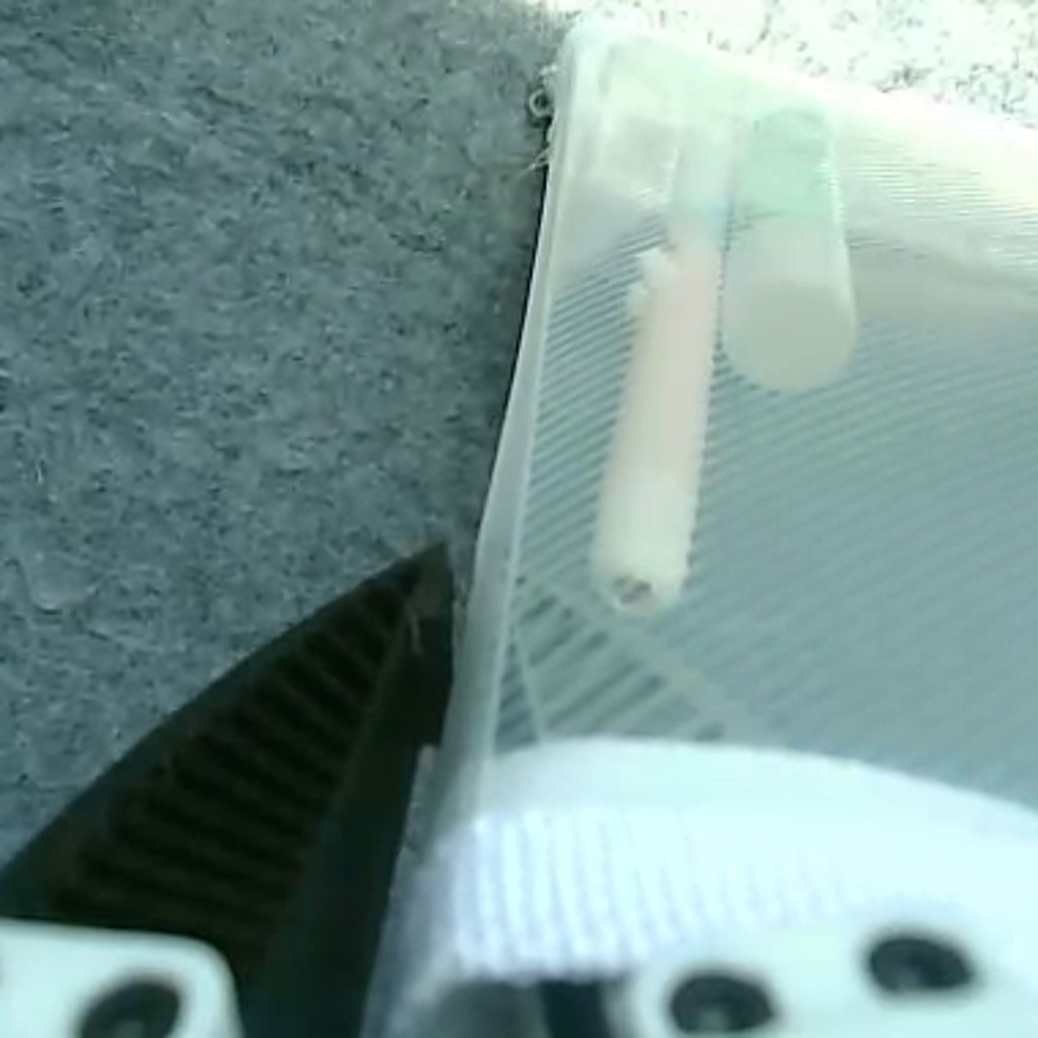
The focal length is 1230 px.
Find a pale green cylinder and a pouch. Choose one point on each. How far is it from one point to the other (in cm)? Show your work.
Pale green cylinder: pixel (790, 252), depth: about 18.6 cm
Pouch: pixel (927, 490), depth: about 18.0 cm
Difference in the image plane: about 4.0 cm
Depth difference = 18.6 - 18.0 = 0.6 cm
Distance = sqrt(difference in the image plane^2 + depth difference^2) = sqrt(4.0^2 + 0.6^2) = 4.0 cm
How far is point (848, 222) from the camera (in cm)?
19.1
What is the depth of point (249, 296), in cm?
24.2
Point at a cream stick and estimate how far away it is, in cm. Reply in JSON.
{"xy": [659, 435], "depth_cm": 16.8}
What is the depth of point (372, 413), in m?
0.246
